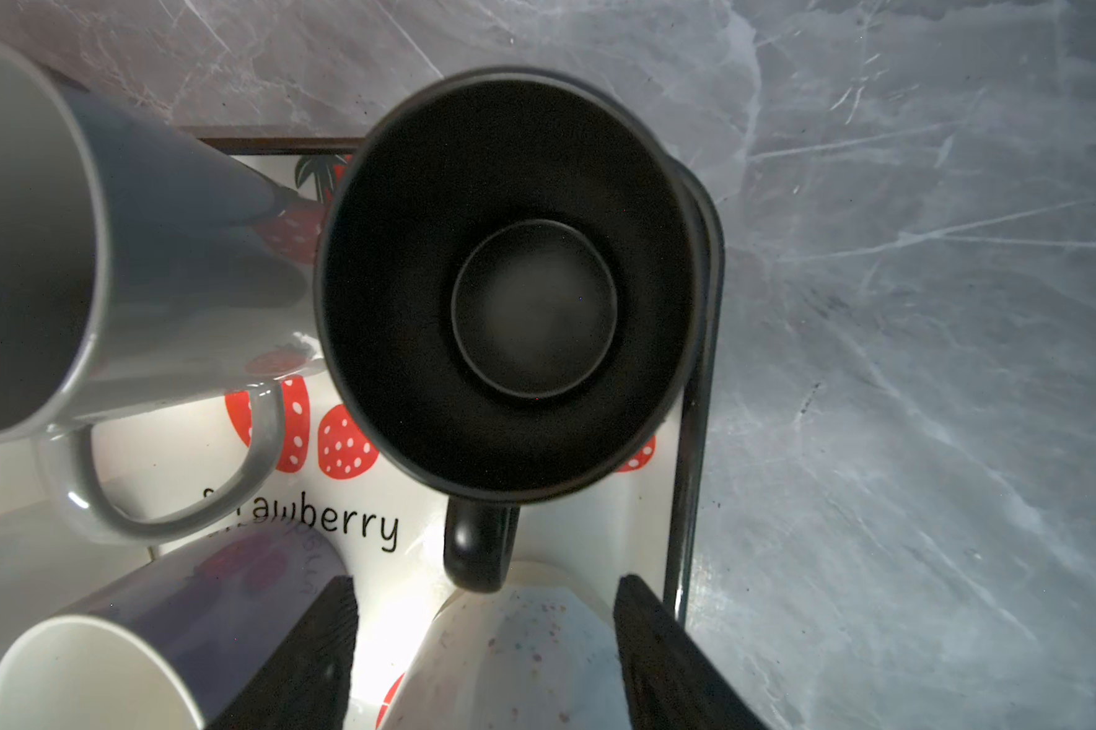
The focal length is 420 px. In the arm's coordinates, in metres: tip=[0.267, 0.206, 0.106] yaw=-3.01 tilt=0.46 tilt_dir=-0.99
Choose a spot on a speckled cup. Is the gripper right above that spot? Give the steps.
Speckled cup: pixel (510, 669)
Going straight down, the gripper lands at: (498, 565)
Gap right in the image ≈ 0.002 m
Gap up in the image ≈ -0.032 m
Image right, in the arm's axes = (cos(yaw), sin(yaw)) = (cos(-3.01), sin(-3.01)) = (-0.991, -0.131)
Image up, in the arm's axes = (-sin(yaw), cos(yaw)) = (0.131, -0.991)
Move = gap right × image right + gap up × image up = 0.002 × (-0.991, -0.131) + (-0.032) × (0.131, -0.991) = (-0.006, 0.031) m
New position = tip + move = (0.267, 0.206) + (-0.006, 0.031) = (0.261, 0.237) m
Length of the move = √((-0.006)² + 0.031²) = 0.032 m
Lined up (within 0.02 m)? 0.032 ≥ 0.02, so no
